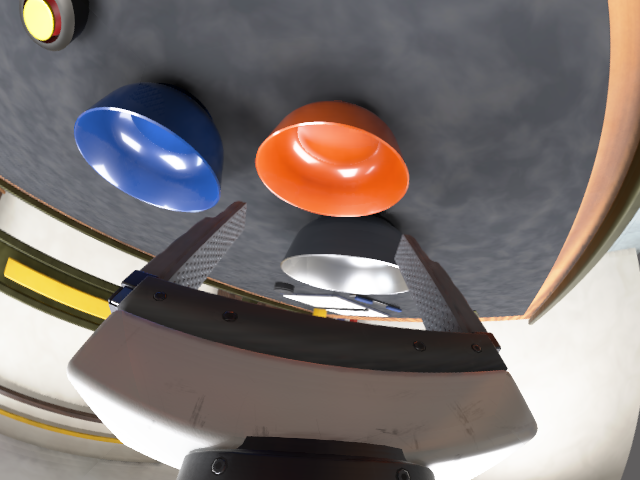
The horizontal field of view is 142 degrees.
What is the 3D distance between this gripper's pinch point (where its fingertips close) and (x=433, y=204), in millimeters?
150

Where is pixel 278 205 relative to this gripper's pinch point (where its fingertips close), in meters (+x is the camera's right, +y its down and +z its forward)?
(-0.059, -0.040, 0.137)

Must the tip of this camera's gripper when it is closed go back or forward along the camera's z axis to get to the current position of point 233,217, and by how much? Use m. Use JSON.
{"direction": "back", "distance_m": 0.038}

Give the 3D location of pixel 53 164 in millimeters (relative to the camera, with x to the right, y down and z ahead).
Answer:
(-523, -148, 296)

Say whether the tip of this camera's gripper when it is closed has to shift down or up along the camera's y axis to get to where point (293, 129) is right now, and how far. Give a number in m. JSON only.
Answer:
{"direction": "up", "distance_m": 0.083}

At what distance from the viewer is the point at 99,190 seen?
0.38 metres

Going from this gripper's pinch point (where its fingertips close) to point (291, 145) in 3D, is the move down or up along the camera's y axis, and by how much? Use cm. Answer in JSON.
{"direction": "up", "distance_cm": 7.5}

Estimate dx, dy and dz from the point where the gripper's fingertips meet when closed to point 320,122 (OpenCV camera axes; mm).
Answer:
(-2, -59, -73)

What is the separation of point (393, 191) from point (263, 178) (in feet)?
0.34

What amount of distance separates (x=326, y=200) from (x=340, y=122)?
0.11 metres

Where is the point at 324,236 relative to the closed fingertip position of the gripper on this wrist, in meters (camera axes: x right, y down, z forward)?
(0.002, 0.003, 0.077)

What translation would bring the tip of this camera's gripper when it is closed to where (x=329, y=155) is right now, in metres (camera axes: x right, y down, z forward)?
(0.006, -0.069, 0.016)

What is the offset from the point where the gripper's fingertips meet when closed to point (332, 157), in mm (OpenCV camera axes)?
(9, -68, 18)

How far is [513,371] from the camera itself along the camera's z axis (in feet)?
6.32

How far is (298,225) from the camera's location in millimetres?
396

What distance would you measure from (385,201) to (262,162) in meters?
0.10

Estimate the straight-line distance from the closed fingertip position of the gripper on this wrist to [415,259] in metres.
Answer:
0.08

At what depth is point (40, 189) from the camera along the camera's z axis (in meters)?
0.43

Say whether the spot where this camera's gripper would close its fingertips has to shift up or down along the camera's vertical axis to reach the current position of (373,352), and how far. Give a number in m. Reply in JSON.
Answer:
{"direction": "down", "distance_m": 0.039}

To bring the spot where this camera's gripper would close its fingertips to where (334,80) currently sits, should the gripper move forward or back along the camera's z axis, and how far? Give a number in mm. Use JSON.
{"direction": "back", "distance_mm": 52}
